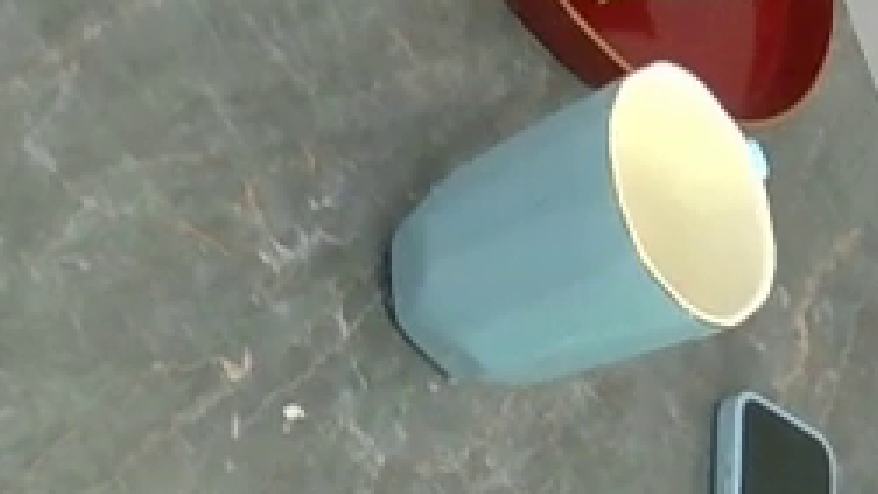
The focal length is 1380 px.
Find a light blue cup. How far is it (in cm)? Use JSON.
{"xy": [603, 239], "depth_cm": 39.0}
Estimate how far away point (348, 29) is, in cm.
49.2
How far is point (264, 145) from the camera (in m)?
0.451
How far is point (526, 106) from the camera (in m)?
0.553
